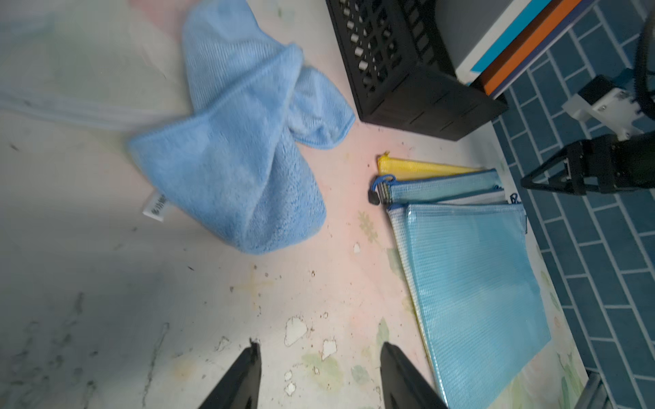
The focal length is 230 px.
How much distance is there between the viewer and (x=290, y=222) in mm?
186

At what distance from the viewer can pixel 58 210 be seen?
0.131 metres

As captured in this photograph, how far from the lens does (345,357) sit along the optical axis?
0.199m

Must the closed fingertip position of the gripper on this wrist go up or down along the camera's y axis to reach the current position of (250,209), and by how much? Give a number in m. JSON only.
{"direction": "up", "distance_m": 0.056}

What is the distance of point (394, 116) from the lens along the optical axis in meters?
0.311

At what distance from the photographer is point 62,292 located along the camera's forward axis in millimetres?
124

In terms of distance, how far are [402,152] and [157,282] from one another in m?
0.315

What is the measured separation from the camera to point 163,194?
0.155 m

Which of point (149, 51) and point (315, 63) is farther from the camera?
point (315, 63)

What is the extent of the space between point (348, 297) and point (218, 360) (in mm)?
115

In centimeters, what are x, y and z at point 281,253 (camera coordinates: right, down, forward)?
(-3.3, 2.8, 19.5)

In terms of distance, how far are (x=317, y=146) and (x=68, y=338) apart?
0.221 meters

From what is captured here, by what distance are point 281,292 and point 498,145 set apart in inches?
25.79

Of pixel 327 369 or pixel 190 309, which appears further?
pixel 327 369

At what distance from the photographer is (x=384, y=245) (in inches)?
10.22

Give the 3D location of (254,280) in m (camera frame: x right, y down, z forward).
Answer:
(-0.051, 0.045, 0.177)

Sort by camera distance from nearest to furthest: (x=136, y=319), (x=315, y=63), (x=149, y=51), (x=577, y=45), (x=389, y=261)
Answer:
(x=136, y=319), (x=149, y=51), (x=389, y=261), (x=315, y=63), (x=577, y=45)

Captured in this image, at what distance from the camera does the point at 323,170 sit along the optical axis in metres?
0.244

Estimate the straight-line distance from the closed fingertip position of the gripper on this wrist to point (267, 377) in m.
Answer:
0.096

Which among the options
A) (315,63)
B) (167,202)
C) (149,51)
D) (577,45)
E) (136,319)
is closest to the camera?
(136,319)

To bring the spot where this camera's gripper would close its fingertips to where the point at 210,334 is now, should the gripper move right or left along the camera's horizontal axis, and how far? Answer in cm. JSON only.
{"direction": "left", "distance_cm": 7.3}

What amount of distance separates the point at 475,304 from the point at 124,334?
0.380m

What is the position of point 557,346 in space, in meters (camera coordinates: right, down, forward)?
(0.446, 0.225, 0.430)

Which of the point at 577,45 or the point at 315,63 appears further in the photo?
the point at 577,45

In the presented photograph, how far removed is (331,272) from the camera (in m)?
0.214

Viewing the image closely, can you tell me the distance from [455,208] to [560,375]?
356 mm

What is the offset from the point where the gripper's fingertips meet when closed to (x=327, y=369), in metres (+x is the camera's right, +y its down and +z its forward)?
(0.006, 0.066, 0.093)
